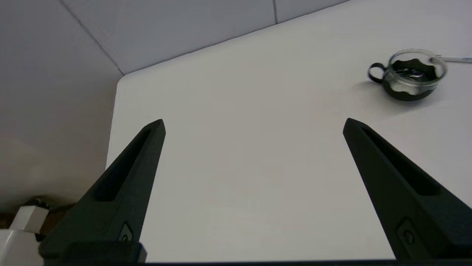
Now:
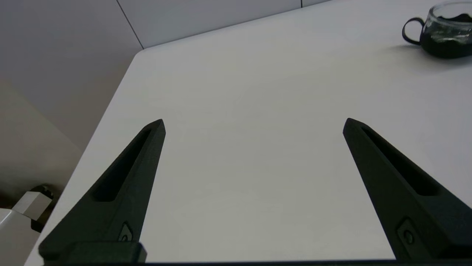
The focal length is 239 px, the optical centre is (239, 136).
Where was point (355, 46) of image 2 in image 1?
[329, 80]
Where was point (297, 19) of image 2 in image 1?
[273, 39]
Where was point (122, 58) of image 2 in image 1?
[102, 85]
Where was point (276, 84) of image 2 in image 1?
[263, 126]
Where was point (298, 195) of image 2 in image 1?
[294, 242]
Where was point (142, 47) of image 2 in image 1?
[122, 73]
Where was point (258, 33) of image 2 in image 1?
[238, 58]
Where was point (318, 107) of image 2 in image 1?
[301, 153]
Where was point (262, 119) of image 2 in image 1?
[256, 167]
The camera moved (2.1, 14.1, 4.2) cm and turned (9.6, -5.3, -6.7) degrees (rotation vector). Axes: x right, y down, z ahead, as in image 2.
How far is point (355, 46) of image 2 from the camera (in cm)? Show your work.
In image 1: (329, 80)
Lens distortion: small
With the camera's turn undone = (329, 80) rotated by (-9.6, 5.3, 6.7) degrees = (357, 132)
Shift in y = 132 - 46 = 86 px
Pixels from centre = 132 - 136 = -4 px
Depth = (focal length · move down - pixels from centre · move ahead) / shift = (239 · 14.1 - (-4) · 4.2) / 86 = (3369.9 - (-16.8)) / 86 = 3386.7 / 86 = 39.4 cm
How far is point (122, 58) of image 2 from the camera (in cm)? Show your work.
In image 1: (102, 85)
Lens distortion: small
With the camera's turn undone = (102, 85) rotated by (-9.6, 5.3, 6.7) degrees = (137, 114)
Shift in y = 114 - 58 = 56 px
Pixels from centre = 114 - 136 = -22 px
Depth = (focal length · move down - pixels from centre · move ahead) / shift = (239 · 14.1 - (-22) · 4.2) / 56 = (3369.9 - (-92.4)) / 56 = 3462.3 / 56 = 61.8 cm
